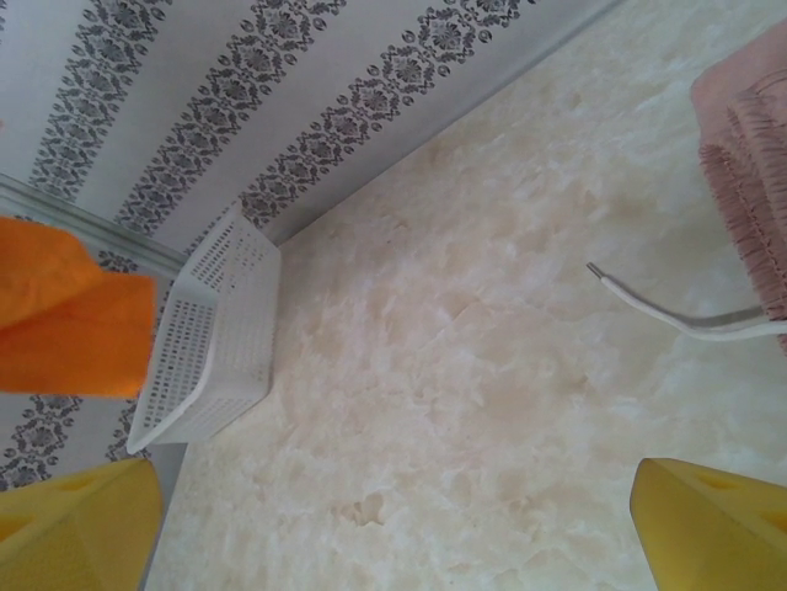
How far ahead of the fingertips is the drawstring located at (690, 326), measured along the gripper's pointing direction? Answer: 6.8 inches
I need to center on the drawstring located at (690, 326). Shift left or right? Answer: Right
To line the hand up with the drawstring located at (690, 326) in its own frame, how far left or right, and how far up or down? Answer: Right 6.7 inches, then down 2.4 inches
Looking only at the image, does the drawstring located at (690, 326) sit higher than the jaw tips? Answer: Yes
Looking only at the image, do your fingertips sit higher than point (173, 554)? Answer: Yes
